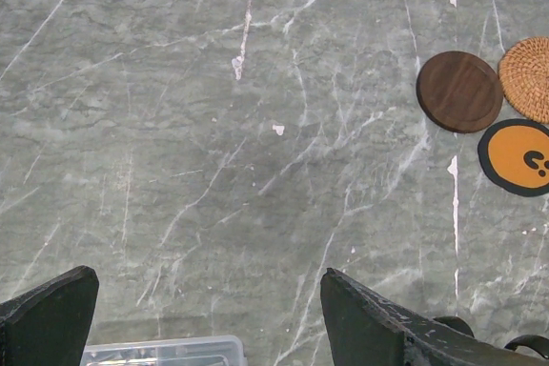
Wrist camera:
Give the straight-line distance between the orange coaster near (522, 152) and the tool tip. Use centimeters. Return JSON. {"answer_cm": 41.5}
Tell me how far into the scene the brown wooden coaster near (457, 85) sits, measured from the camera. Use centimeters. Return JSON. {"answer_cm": 41.8}
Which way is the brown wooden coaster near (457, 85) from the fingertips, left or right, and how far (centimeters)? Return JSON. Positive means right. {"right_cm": 24.4}
